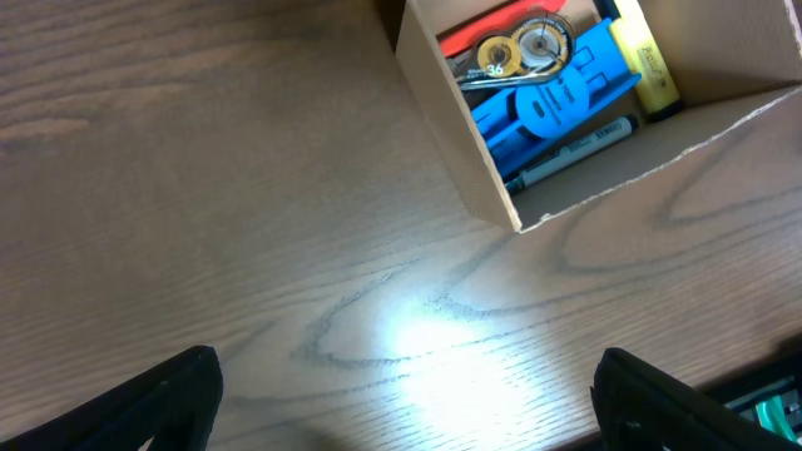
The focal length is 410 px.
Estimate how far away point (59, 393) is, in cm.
30.4
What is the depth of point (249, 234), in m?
0.303
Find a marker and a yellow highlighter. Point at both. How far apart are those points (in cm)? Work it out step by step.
Marker: pixel (622, 127), depth ≈ 30.3 cm
Yellow highlighter: pixel (658, 93), depth ≈ 29.7 cm
Gap in the image plane ≈ 3.4 cm
Depth gap = 30.3 - 29.7 = 0.6 cm
Total distance = √(gap in the image plane² + depth gap²) = √(3.4² + 0.6²) = 3.5 cm
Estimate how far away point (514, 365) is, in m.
0.335
